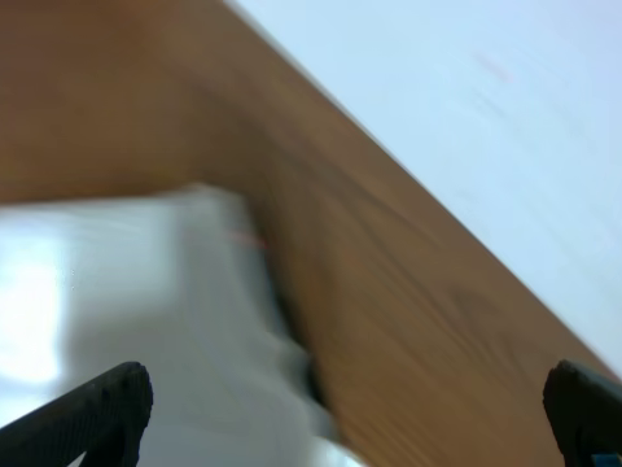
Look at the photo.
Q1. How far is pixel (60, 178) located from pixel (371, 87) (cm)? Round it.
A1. 32

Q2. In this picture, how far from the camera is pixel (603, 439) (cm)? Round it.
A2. 7

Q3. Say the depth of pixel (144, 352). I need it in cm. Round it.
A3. 33

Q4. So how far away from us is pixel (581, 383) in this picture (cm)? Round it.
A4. 8

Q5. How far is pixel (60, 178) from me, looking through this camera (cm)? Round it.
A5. 35

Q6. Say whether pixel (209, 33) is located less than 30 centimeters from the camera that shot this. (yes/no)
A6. No

